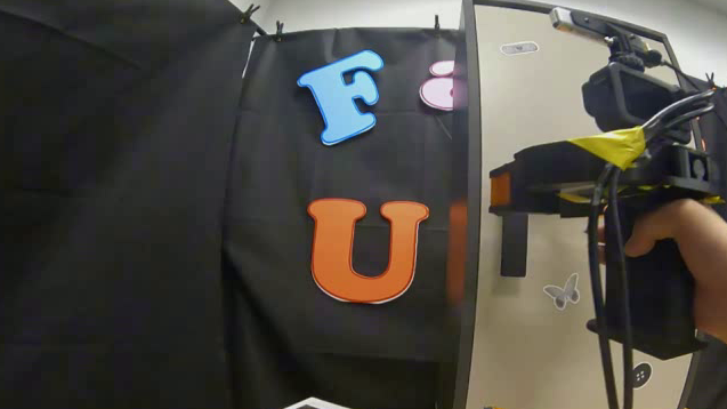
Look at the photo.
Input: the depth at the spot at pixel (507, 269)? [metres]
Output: around 0.379 m
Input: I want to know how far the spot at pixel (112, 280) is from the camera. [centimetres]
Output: around 63.0 cm
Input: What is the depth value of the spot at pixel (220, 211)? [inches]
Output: around 36.9 in
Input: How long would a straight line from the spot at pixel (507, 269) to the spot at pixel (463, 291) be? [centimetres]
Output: around 6.2 cm
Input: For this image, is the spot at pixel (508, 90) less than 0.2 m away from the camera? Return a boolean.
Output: false
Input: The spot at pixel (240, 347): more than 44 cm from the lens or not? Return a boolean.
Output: true
